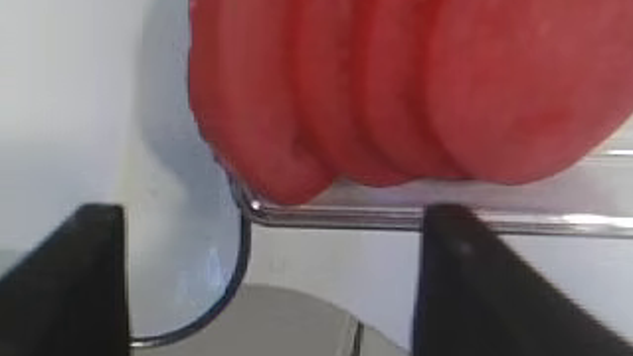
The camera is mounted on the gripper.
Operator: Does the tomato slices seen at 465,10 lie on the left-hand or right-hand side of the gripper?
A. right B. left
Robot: A
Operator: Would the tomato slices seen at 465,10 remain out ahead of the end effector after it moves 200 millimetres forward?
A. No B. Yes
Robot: A
